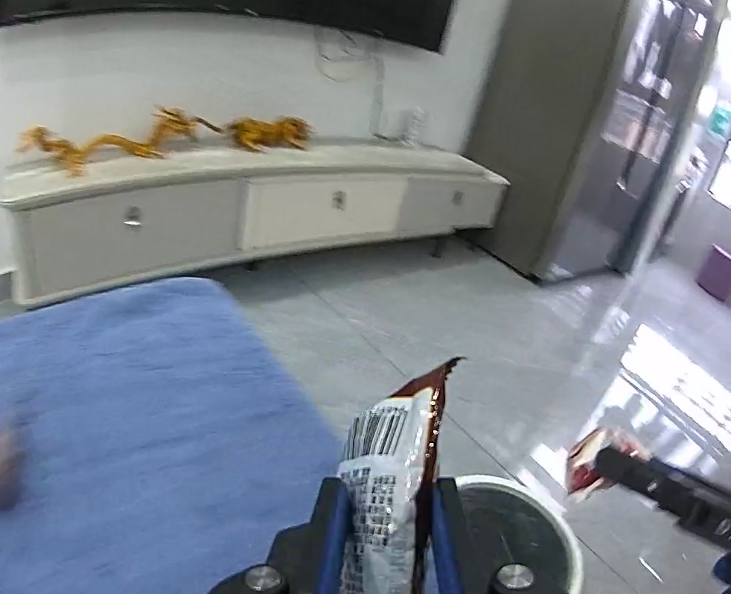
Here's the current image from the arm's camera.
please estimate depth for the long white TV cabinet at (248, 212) Approximately 49.4 in.
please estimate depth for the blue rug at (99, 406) Approximately 12.6 in.
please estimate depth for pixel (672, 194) Approximately 92.8 in.
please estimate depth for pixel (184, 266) Approximately 47.6 in.
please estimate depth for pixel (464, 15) Approximately 64.6 in.
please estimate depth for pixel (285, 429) Approximately 13.6 in.
